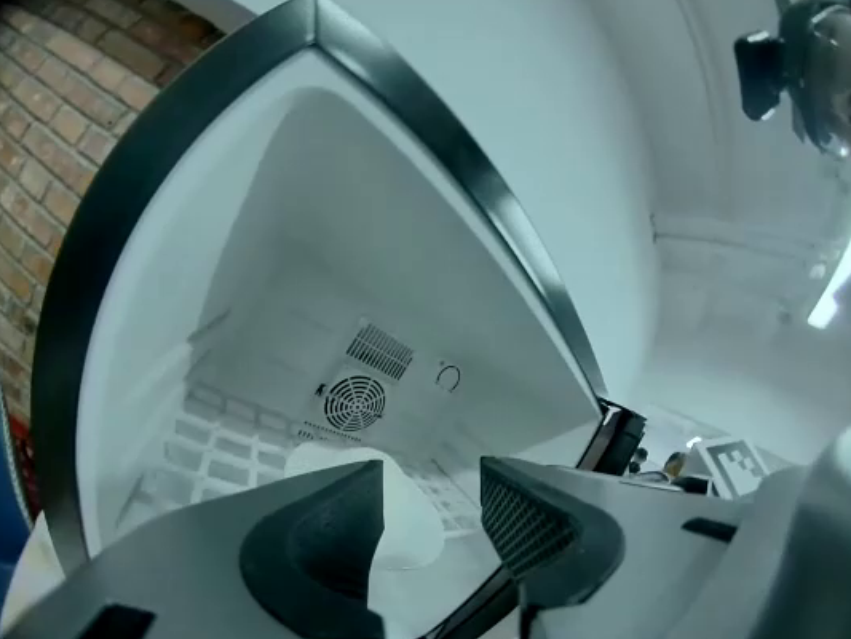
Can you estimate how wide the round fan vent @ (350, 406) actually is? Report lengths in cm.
8.0 centimetres

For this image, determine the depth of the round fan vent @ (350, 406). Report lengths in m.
0.288 metres

